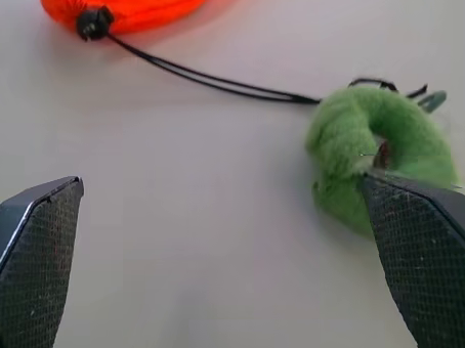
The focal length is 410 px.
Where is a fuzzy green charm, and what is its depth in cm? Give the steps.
Location: (357, 115)
Opposite edges: (312, 190), (428, 116)
Apparent span = √((428 - 312)² + (190 - 116)²) = 138 px
Actual span ≈ 5.3 cm
Depth = focal length × actual span / apparent span = 410 × 5.3 / 138 = 15.7 cm
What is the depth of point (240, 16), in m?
0.262
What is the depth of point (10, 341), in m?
0.062
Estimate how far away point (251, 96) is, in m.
0.205
